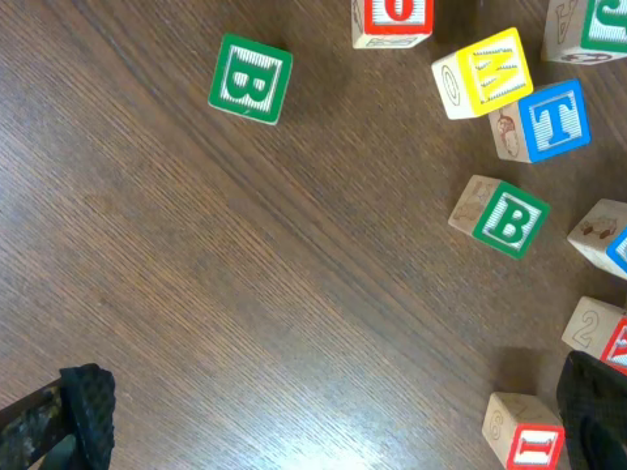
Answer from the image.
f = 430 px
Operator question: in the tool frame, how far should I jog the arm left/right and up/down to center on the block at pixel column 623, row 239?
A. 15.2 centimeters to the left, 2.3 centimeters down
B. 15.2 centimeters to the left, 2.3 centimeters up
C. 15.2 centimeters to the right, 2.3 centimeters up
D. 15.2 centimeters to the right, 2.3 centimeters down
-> D
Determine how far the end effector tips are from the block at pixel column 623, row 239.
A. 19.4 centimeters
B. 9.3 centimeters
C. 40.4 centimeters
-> A
